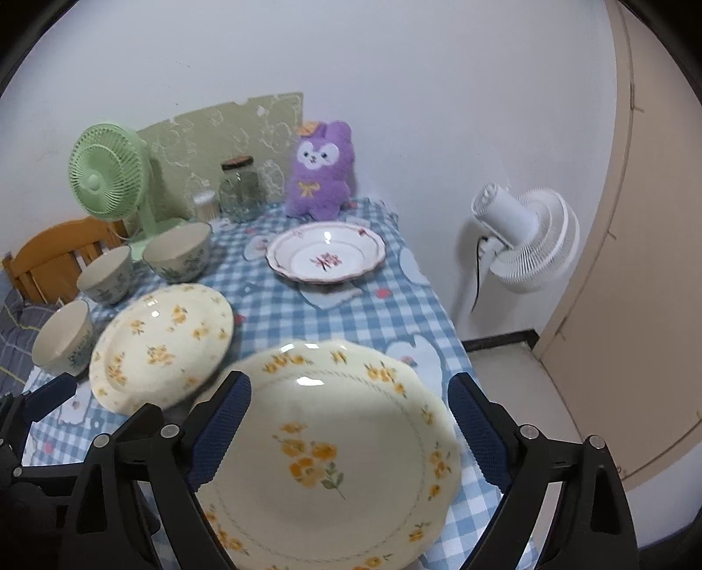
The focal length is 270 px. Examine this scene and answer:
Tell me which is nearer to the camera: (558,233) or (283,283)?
(283,283)

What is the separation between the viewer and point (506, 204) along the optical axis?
1.610ft

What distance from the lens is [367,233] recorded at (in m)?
0.429

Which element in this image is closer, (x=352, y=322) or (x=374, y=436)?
(x=374, y=436)

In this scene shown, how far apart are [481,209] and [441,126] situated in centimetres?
23.1

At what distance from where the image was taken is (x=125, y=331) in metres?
0.267

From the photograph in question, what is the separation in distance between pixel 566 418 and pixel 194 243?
4.767 feet

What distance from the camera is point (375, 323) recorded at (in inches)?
12.34

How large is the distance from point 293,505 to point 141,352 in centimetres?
25.8

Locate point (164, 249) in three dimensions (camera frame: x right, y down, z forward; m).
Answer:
(-0.314, -0.088, 0.378)

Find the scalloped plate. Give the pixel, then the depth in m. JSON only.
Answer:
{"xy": [334, 461], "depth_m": 0.188}

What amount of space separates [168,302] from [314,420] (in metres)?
0.257

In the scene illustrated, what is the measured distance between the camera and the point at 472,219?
28.14 inches

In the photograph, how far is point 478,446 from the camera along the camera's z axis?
0.252 ft

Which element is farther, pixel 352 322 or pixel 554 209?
pixel 554 209

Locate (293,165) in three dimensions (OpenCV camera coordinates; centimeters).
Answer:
(-11.6, -28.4, 50.8)

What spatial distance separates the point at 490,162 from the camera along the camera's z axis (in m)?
0.597

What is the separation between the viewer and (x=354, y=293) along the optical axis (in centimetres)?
35.8
